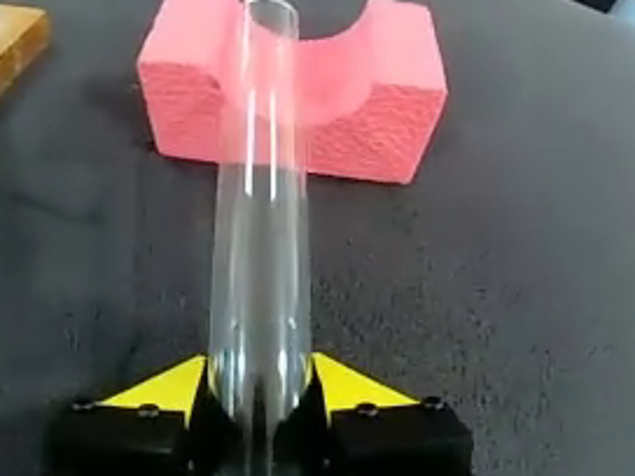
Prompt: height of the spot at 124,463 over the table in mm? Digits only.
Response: 42

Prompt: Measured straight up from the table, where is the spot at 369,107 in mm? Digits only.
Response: 30

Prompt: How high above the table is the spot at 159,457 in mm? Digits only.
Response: 42

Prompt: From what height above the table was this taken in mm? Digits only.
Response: 119

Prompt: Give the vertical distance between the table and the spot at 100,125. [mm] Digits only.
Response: 0

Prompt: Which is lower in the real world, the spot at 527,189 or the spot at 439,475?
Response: spot at 527,189

